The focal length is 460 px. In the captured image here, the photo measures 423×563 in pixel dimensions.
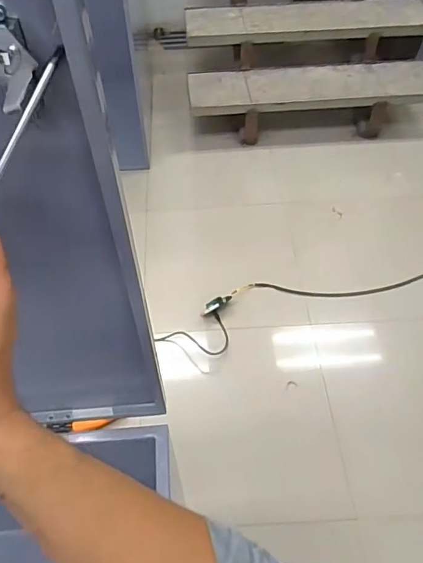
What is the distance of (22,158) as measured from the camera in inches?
13.76

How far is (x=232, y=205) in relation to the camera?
234.8 cm

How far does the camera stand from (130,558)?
28.1cm

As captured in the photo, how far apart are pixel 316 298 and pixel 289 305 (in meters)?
0.103

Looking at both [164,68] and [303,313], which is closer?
[303,313]

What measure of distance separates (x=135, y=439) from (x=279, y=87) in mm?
1776

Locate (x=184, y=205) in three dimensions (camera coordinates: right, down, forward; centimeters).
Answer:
(-14.6, -41.7, 245.5)

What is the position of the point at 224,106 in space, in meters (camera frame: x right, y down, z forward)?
(0.058, -0.802, 2.035)

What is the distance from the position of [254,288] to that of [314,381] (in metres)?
0.377

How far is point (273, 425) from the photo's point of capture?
1.617 meters

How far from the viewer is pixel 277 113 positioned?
2.050m

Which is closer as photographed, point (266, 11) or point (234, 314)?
point (234, 314)

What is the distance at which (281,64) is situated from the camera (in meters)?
2.201

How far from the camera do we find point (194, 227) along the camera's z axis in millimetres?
2465

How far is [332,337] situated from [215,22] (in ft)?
4.942

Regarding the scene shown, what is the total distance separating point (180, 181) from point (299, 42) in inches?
35.15

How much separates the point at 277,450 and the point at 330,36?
5.994ft

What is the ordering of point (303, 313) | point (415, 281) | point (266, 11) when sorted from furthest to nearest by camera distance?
1. point (266, 11)
2. point (415, 281)
3. point (303, 313)

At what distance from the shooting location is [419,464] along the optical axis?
4.612ft

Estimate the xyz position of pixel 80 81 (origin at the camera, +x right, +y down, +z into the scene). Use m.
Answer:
(-0.085, -0.129, 0.284)

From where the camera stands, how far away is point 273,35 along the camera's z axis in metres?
2.003

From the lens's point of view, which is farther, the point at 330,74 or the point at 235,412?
the point at 330,74

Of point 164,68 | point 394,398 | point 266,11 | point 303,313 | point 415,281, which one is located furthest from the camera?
point 164,68
